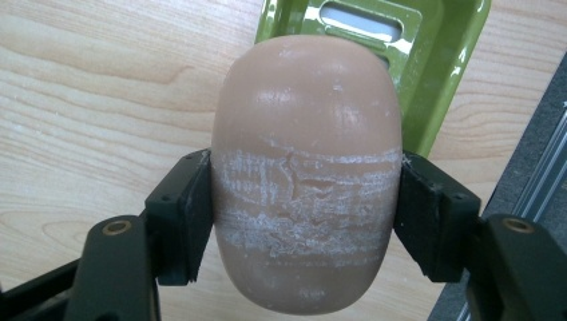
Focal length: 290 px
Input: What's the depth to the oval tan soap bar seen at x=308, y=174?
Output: 2.9 in
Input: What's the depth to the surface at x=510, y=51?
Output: 6.2 in
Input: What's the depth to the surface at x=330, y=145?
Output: 2.8 in
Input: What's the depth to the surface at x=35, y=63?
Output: 6.5 in
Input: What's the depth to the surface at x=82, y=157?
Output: 7.1 in
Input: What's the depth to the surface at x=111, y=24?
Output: 6.2 in
